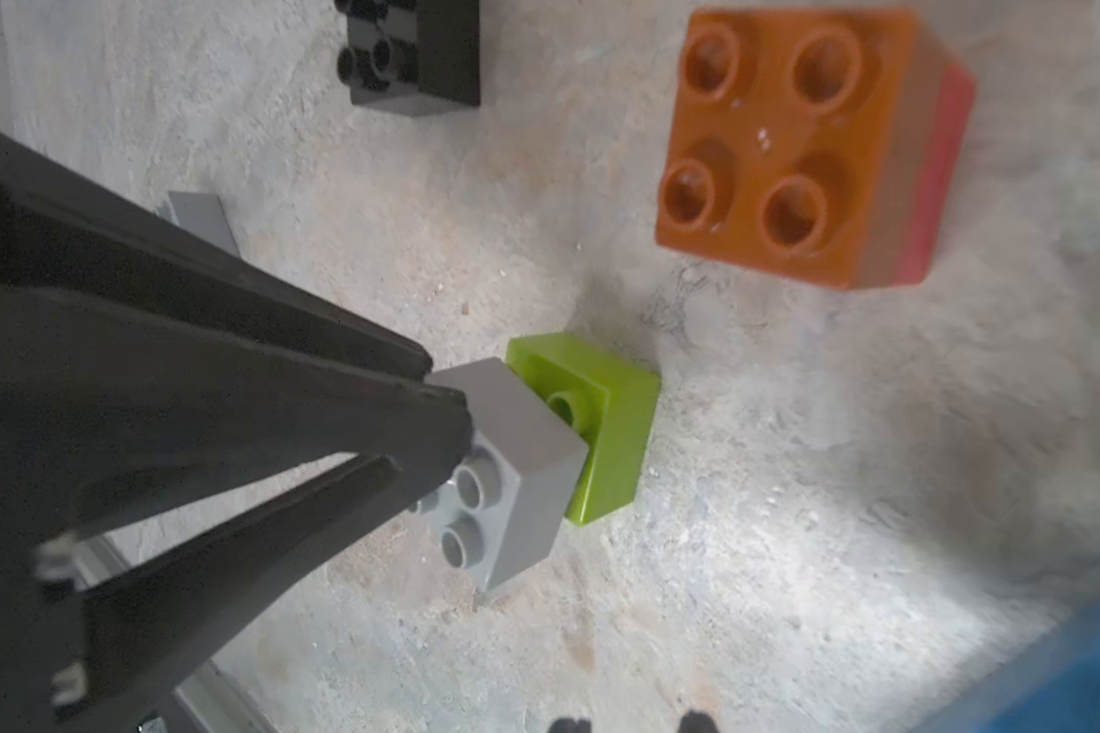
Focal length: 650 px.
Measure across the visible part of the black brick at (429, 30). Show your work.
True size ~ 3.8 cm
Edge pixels: (345, 31), (479, 30)
Size in pixels = sqrt((479 - 345)**2 + (31 - 30)**2) = 134 px
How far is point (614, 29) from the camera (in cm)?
15.1
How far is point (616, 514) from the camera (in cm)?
16.8
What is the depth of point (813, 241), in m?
0.084
